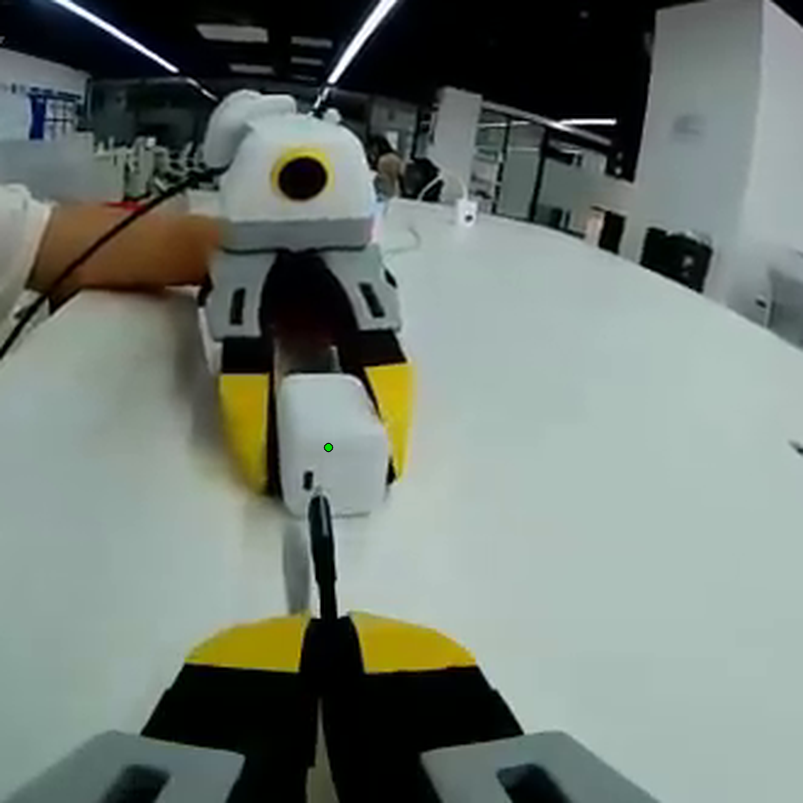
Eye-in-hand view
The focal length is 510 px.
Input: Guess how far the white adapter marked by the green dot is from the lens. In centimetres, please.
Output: 17.2 cm
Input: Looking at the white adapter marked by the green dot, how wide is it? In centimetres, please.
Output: 3.8 cm
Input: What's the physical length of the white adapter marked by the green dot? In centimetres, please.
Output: 5.6 cm
